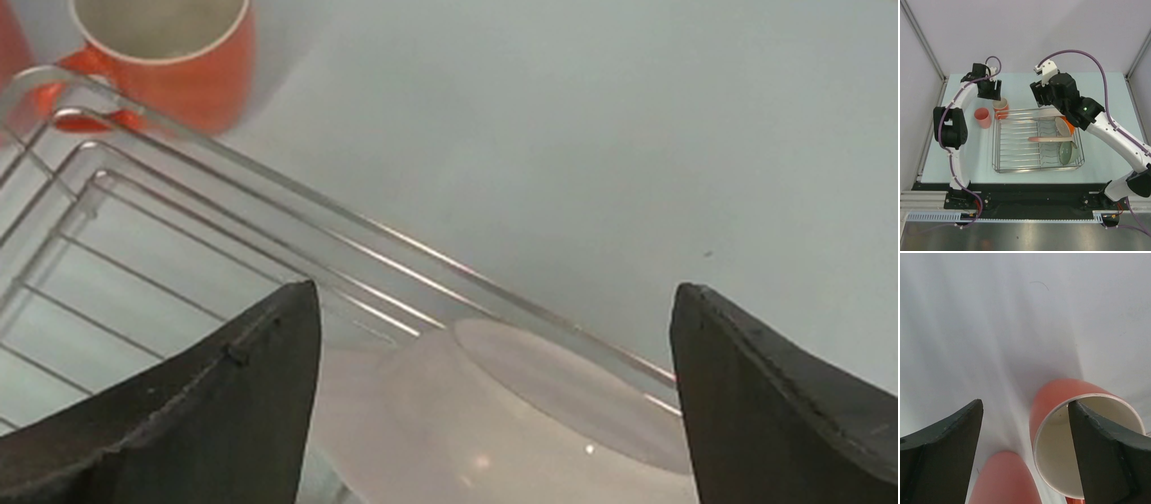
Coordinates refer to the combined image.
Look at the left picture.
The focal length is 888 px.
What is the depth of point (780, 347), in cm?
11.4
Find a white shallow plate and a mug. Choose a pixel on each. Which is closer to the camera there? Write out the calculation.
White shallow plate: pixel (537, 484), depth ≈ 28.1 cm
Mug: pixel (171, 33), depth ≈ 48.2 cm
Comparison: 28.1 < 48.2
Answer: white shallow plate
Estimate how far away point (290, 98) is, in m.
0.518
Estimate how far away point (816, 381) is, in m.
0.101
